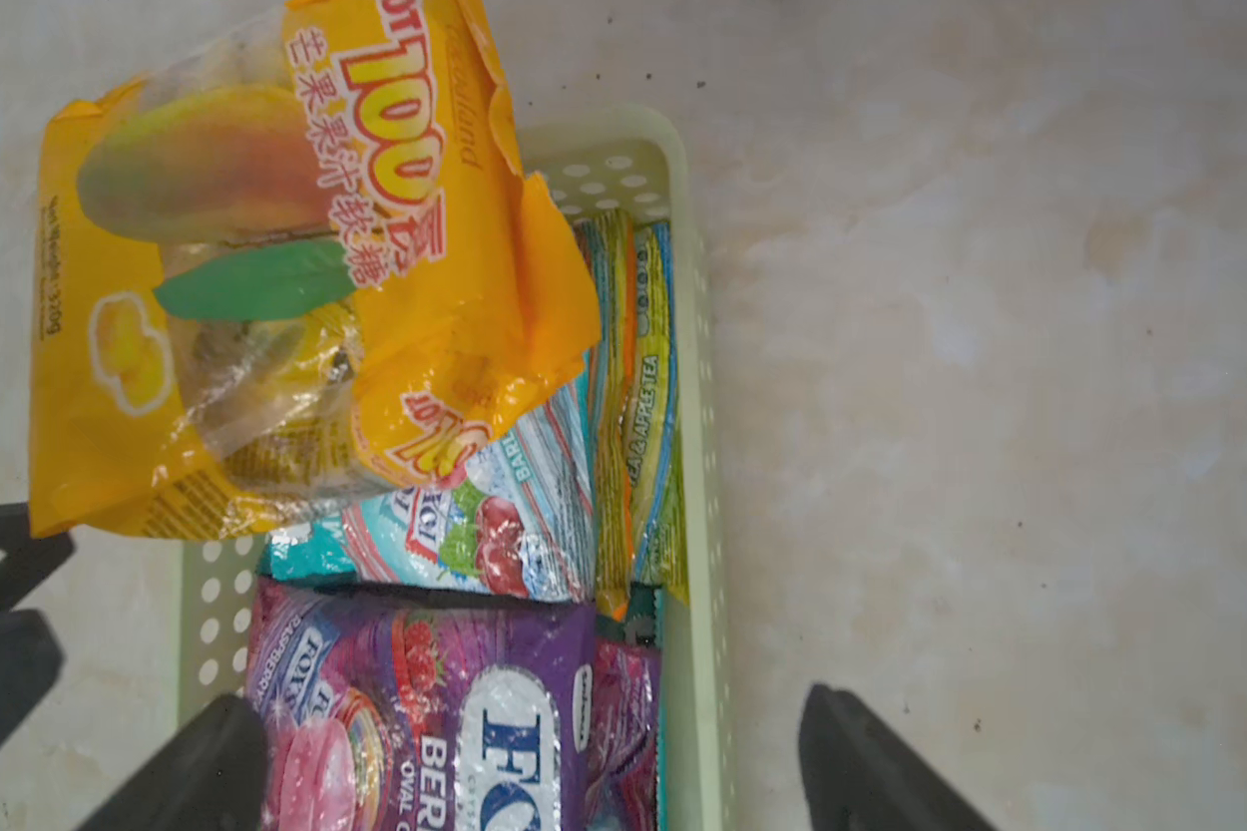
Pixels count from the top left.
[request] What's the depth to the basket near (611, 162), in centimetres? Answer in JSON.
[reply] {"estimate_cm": 22}
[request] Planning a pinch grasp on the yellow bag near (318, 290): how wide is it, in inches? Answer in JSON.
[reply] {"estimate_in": 6}
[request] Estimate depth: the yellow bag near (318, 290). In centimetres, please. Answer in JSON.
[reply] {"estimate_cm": 16}
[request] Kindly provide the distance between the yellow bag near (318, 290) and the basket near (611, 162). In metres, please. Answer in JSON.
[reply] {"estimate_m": 0.10}
